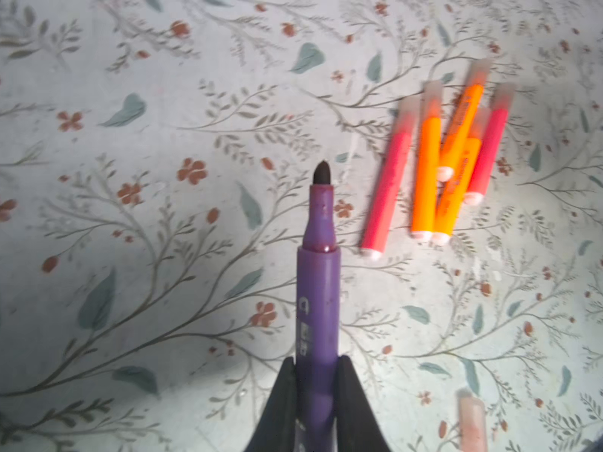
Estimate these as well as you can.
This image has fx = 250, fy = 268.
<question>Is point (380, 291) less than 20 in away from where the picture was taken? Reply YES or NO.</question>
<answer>YES</answer>
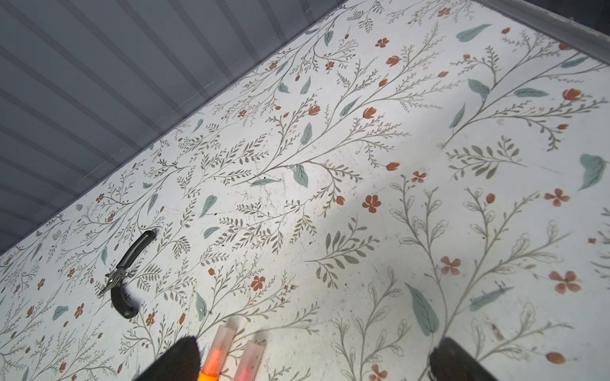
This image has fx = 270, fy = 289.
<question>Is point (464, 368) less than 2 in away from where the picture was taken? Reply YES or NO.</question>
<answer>NO</answer>
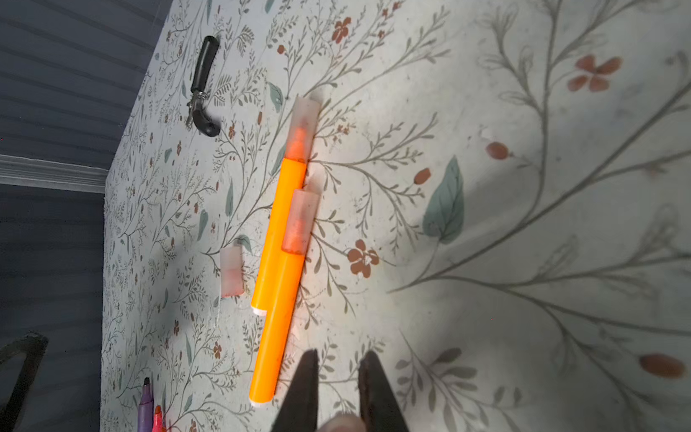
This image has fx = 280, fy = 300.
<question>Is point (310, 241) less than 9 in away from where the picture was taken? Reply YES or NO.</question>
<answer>YES</answer>
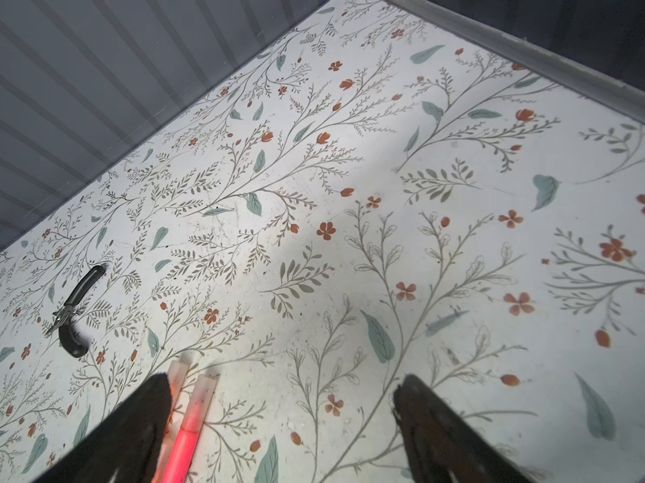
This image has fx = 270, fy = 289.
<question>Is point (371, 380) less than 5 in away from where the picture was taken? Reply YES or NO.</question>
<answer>NO</answer>
